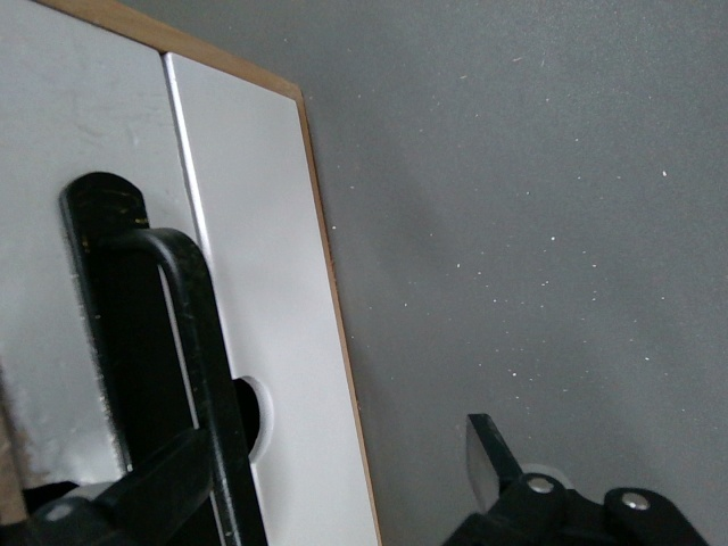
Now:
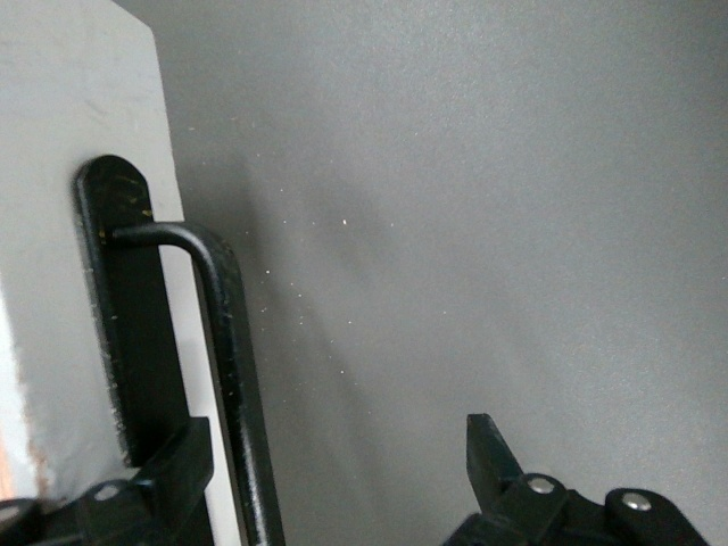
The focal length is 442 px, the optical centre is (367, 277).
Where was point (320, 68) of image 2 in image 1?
out of view
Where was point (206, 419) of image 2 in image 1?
moved
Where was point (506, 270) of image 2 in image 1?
out of view
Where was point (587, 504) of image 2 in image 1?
on the gripper
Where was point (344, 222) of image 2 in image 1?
[661, 176]
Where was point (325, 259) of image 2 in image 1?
[631, 224]
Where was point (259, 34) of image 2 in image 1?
out of view
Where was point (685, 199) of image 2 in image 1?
out of view
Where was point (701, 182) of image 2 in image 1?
out of view
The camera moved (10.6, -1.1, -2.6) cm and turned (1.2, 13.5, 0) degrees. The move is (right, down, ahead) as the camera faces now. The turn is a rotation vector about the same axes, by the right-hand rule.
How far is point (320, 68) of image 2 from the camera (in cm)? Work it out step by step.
In image 1: out of view, so can't triangulate
Depth by eye ≈ 26.1 cm
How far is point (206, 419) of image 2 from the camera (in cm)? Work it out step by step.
In image 1: it moved, so can't triangulate
Depth by eye ≈ 14.8 cm
